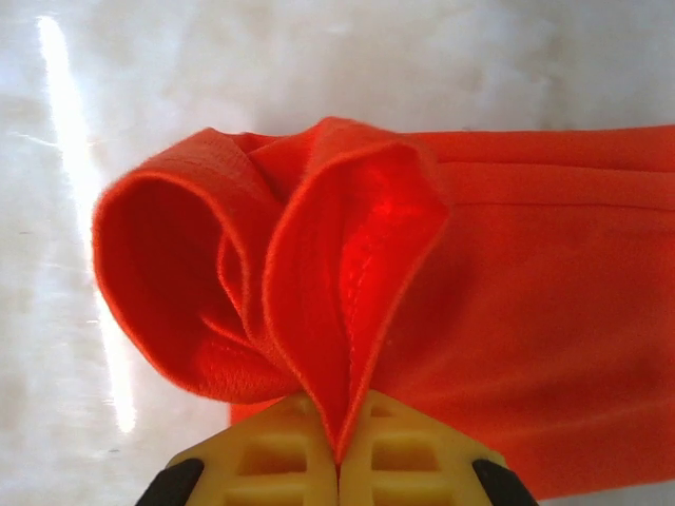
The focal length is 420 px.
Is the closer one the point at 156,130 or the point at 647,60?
the point at 156,130

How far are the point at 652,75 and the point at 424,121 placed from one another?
0.104 metres

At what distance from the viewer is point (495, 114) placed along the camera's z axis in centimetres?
17.0

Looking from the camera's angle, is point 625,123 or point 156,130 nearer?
point 156,130

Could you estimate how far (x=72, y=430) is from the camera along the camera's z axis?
0.535 ft

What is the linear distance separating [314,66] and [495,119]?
0.076 metres

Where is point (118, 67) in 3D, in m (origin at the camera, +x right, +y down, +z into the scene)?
(-0.080, -0.069, 0.149)

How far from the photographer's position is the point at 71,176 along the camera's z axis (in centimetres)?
15.1

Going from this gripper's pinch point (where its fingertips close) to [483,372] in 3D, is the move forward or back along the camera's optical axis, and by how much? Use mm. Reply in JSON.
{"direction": "forward", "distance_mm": 75}

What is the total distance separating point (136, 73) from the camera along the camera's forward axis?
5.91 inches

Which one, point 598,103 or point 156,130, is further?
point 598,103

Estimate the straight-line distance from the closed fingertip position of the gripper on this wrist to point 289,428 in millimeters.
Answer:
23

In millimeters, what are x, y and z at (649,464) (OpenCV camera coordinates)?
(140, 93, 185)

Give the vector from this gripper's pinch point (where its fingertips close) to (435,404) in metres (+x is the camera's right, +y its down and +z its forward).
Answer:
(0.039, 0.025, 0.075)

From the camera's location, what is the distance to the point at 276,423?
7.5 cm

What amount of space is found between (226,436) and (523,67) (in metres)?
0.175

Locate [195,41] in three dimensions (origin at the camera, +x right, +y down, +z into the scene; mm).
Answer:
(-52, -80, 152)

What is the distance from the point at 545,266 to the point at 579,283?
1.7cm

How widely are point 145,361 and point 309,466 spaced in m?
0.125

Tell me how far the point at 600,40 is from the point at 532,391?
15.1cm

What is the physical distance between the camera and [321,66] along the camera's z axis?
0.159 m

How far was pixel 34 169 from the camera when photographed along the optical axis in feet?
0.491

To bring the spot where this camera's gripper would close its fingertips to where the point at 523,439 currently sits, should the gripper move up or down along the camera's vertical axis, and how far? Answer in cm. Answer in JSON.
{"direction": "down", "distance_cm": 4.3}

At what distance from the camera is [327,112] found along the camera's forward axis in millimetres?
161

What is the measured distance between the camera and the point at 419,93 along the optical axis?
165 millimetres
